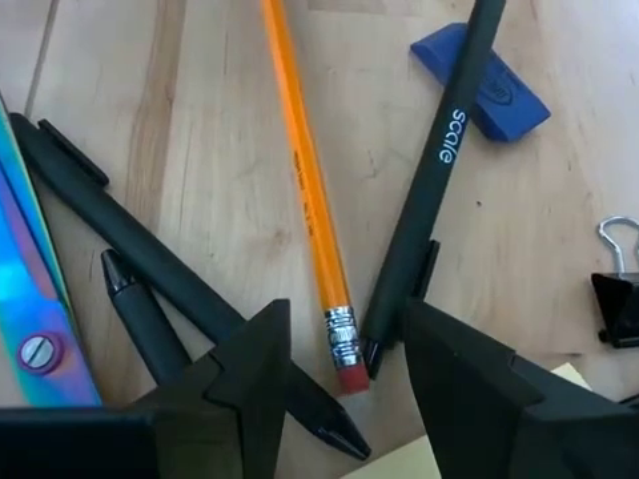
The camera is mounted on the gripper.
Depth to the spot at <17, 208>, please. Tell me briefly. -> 11.0 centimetres from the camera.
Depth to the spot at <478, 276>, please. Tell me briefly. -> 12.8 centimetres from the camera.
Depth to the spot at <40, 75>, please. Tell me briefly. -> 14.0 centimetres from the camera.
